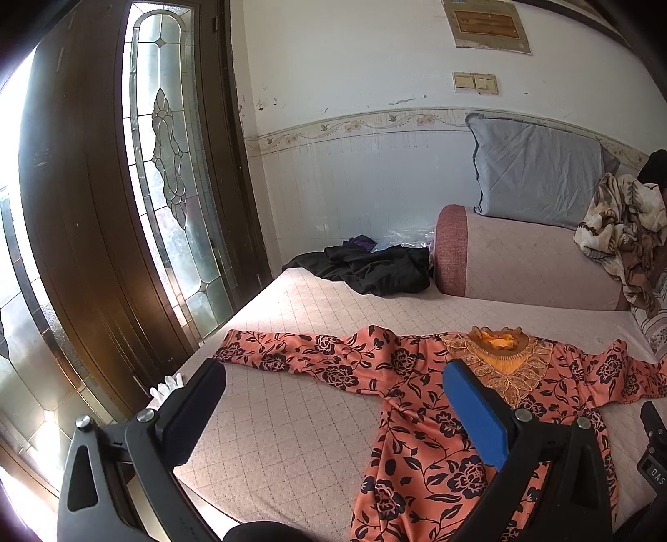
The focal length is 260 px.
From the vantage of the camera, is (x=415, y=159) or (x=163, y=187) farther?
(x=415, y=159)

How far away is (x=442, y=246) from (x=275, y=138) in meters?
0.888

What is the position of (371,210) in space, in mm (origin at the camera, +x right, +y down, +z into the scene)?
(162, -317, 1022)

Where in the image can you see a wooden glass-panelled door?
[104,208]

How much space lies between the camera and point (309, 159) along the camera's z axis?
1.027m

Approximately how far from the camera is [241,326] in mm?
665

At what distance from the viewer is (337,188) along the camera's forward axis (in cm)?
103.8

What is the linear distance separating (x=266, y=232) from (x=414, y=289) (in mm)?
833

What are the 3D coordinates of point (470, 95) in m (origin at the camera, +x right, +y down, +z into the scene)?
(0.503, -0.696, 0.633)

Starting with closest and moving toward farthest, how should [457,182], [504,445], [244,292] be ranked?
[504,445] → [457,182] → [244,292]

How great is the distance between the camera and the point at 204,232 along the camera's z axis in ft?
3.033

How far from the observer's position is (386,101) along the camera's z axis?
0.780 metres

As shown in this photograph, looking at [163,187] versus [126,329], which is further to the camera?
[163,187]

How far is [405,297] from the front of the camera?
0.700 m

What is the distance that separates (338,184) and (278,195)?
1.066 ft

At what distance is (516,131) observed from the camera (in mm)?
562

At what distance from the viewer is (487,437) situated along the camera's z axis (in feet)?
0.210

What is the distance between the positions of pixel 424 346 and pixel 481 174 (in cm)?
60.5
